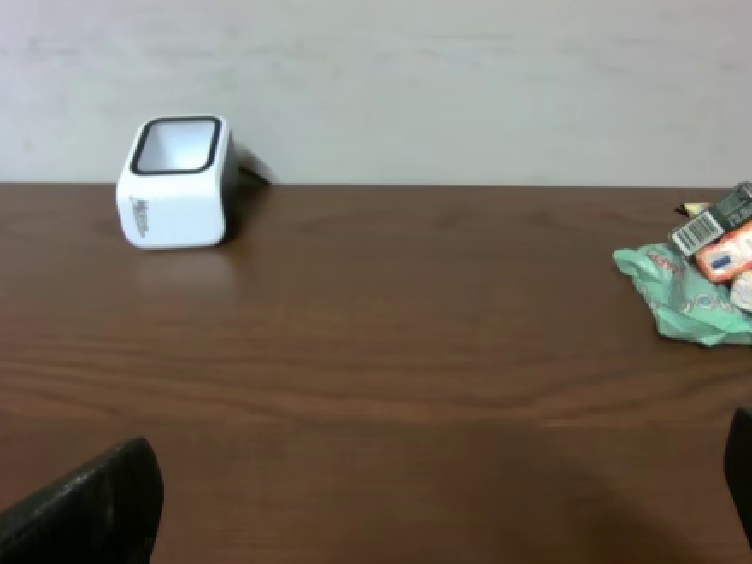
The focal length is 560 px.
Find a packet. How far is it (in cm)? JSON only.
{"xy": [696, 315], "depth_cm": 36.6}
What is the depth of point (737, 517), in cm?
8.5
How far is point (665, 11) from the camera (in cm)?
51.7
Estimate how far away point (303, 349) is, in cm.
37.6
